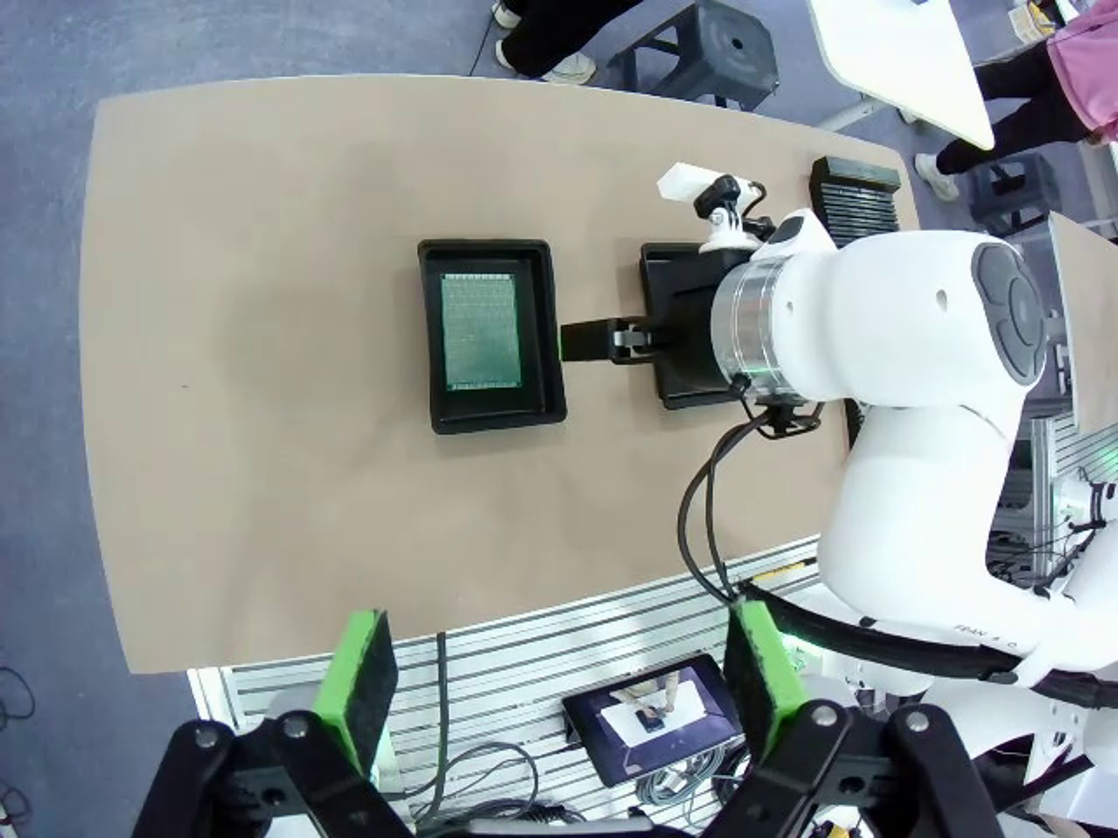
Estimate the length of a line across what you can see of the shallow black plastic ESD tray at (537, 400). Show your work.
Physical span ≈ 19.1 cm
Opposite edges: (485, 241), (499, 429)
Span in pixels = √((499 - 485)² + (429 - 241)²) = 189 px
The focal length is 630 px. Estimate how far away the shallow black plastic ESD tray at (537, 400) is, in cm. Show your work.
Distance = focal length × physical span / span in pixels = 630 × 19.1 / 189 = 63.7 cm
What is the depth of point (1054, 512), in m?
1.445
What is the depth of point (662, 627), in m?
0.878
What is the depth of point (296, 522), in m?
0.564
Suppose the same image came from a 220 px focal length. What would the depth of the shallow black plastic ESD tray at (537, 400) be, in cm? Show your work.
Distance = focal length × physical span / span in pixels = 220 × 19.1 / 189 = 22.2 cm
